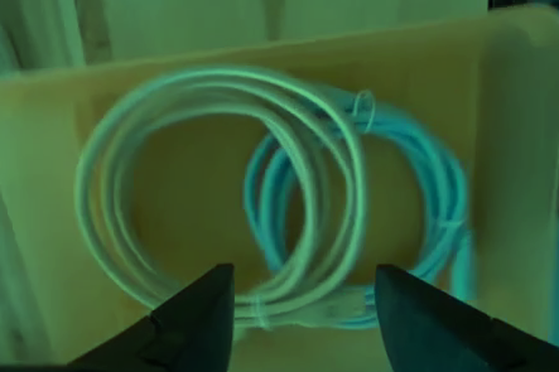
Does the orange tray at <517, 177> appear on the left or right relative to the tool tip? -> right
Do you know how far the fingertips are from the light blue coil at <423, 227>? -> approx. 16.9cm
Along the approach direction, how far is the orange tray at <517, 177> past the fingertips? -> approx. 11.2cm
